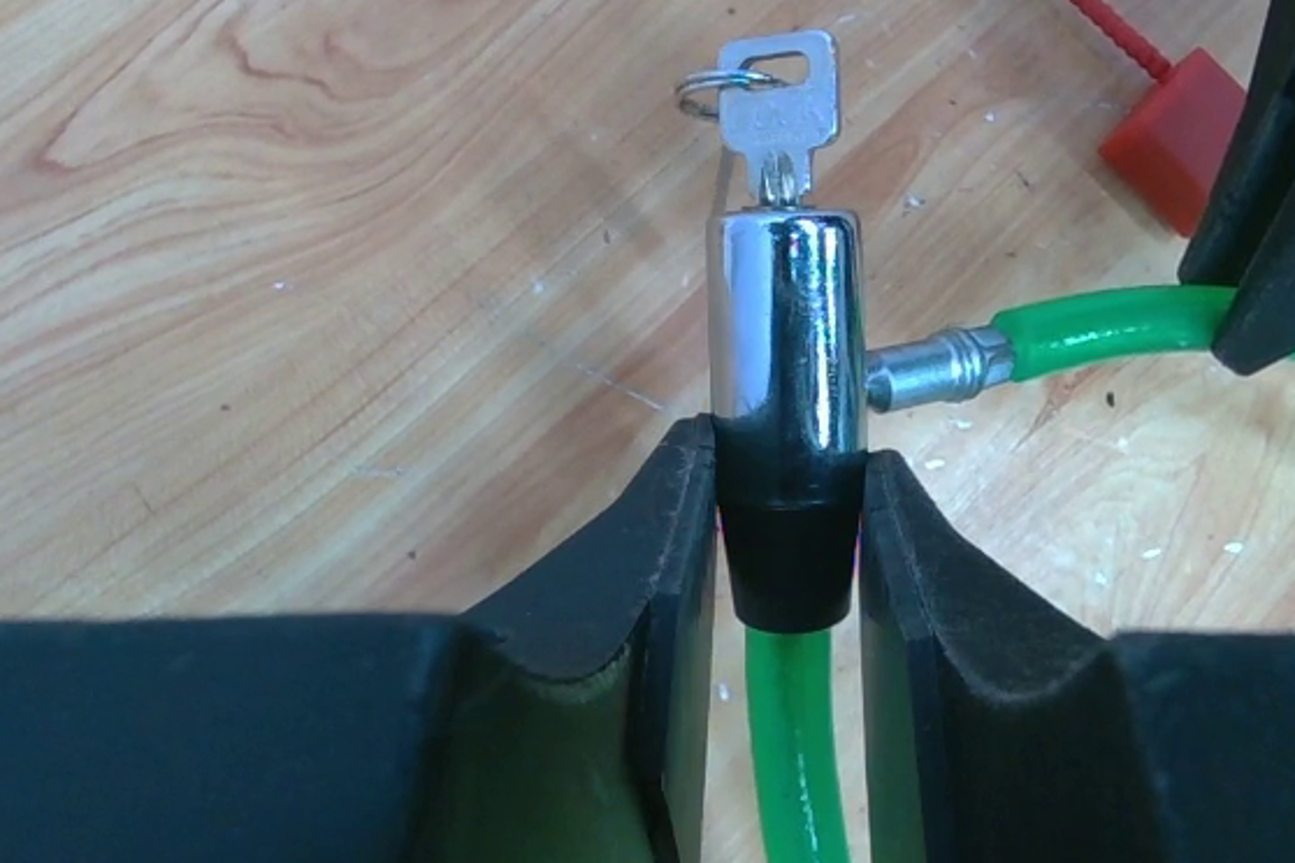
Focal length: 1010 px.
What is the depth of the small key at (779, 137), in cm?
14.3
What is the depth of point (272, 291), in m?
0.194
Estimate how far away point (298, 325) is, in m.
0.194
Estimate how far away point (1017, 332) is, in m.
0.155
